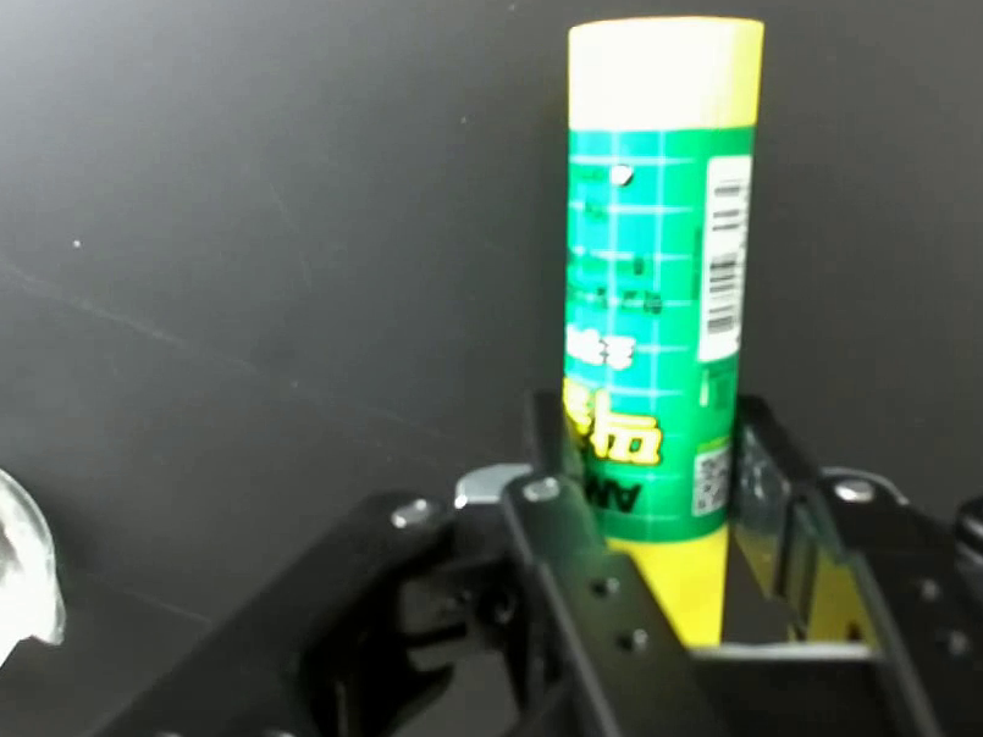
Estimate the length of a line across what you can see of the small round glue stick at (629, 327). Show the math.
Real size ≈ 3.0 cm
Edges: (564, 324), (741, 333)
Apparent size = √((741 − 564)² + (333 − 324)²) = 177 px
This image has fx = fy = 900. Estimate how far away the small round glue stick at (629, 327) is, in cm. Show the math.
Distance = focal length × real size ÷ apparent size = 900 × 3.0 ÷ 177 = 15.3 cm
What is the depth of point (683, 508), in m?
0.155
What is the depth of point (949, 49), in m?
0.178
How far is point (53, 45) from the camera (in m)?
0.175
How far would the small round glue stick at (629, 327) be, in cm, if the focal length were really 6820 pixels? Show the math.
Distance = focal length × real size ÷ apparent size = 6820 × 3.0 ÷ 177 = 115.6 cm
